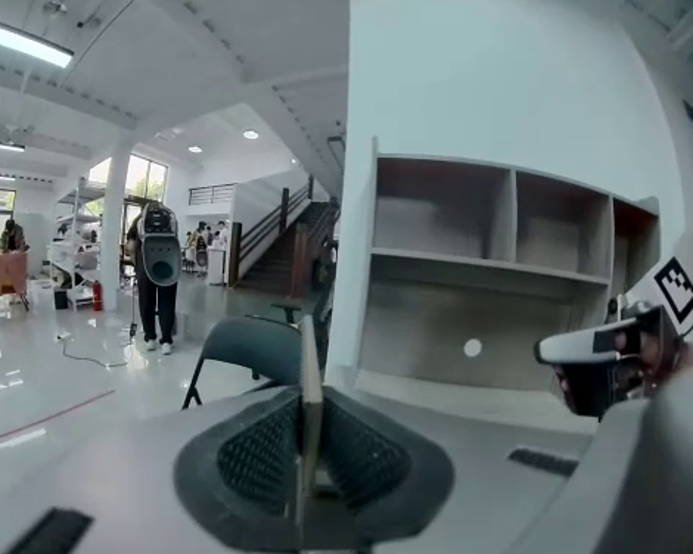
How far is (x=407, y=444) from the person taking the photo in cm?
6.0

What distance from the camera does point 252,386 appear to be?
1417 millimetres

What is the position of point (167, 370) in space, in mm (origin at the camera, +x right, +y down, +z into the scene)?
(-1332, 725, 1272)

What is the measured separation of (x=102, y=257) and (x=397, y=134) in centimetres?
350.6

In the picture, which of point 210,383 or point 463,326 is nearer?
point 463,326

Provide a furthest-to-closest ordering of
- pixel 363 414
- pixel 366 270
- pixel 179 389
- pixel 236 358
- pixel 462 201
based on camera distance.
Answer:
1. pixel 179 389
2. pixel 236 358
3. pixel 462 201
4. pixel 366 270
5. pixel 363 414

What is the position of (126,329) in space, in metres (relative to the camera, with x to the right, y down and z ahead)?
(-2.317, 0.567, 1.637)

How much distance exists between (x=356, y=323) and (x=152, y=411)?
1333 mm

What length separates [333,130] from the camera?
262.0 centimetres

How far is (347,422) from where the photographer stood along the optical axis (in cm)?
7.9

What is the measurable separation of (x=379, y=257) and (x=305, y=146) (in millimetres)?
3133

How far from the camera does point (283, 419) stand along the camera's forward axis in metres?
0.080

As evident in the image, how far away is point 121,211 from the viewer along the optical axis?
202.3 centimetres

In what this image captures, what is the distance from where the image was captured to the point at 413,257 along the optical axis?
17.57 inches

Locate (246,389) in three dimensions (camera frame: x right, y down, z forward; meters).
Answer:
(-0.680, 0.806, 1.359)

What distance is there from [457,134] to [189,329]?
2.546 metres

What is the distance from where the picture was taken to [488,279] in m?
0.525

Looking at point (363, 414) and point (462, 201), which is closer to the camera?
point (363, 414)

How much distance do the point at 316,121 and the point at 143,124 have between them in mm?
2273

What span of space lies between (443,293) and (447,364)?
0.627 feet

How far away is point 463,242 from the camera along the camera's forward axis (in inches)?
21.31

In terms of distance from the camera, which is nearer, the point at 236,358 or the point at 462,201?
the point at 462,201

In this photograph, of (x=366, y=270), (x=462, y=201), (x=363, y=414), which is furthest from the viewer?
(x=462, y=201)
